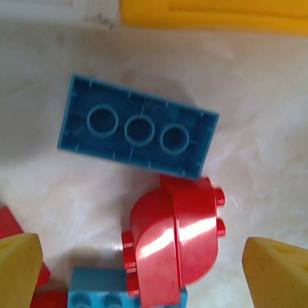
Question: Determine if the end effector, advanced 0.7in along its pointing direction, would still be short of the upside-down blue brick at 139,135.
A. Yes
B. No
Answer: A

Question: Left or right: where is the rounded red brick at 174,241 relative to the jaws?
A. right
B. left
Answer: A

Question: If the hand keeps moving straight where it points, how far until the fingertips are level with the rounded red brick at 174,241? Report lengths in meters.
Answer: 0.015m

